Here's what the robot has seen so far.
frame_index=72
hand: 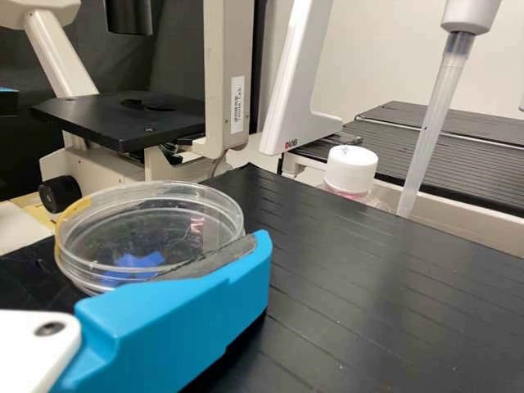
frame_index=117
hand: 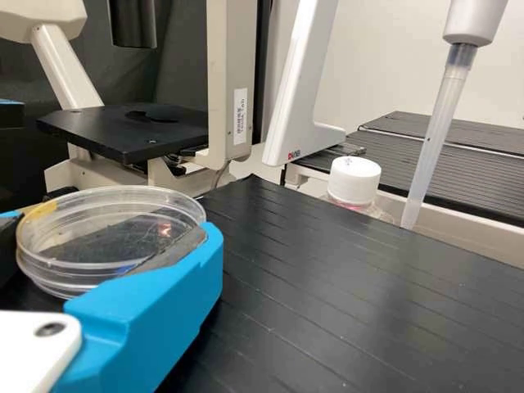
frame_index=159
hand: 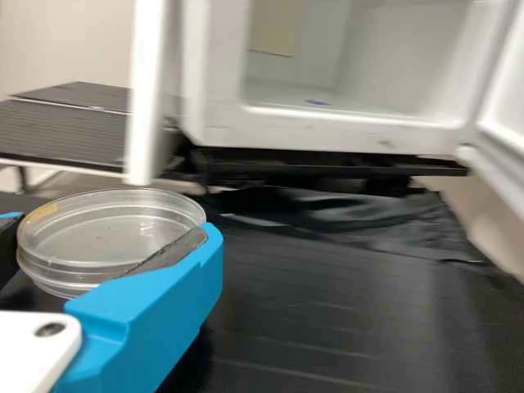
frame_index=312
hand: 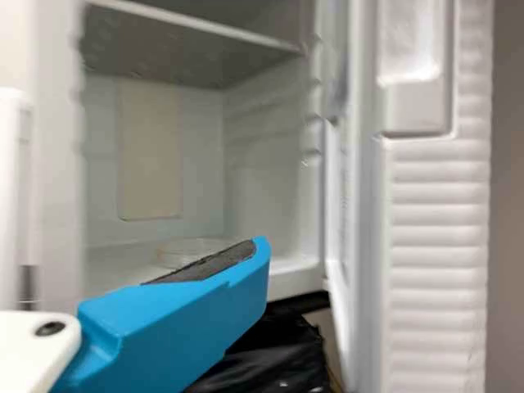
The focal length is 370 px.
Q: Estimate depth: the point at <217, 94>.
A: about 59.9 centimetres
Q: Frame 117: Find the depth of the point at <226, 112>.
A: about 32.4 centimetres
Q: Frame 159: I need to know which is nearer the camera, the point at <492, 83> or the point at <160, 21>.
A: the point at <160, 21>
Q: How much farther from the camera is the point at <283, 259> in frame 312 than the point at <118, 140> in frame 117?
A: 11.0 centimetres
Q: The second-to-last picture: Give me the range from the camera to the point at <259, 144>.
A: about 31.2 centimetres
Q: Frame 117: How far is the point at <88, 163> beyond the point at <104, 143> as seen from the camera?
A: about 12.0 centimetres
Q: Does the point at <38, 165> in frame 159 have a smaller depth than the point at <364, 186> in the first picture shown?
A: nope
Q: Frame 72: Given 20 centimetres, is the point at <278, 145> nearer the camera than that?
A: nope
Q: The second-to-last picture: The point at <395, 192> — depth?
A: about 39.9 centimetres
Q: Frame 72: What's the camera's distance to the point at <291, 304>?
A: about 16.8 centimetres
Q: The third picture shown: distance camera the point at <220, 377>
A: about 15.7 centimetres
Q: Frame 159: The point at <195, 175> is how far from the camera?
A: about 35.2 centimetres
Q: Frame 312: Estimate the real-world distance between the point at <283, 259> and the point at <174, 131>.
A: about 27.5 centimetres
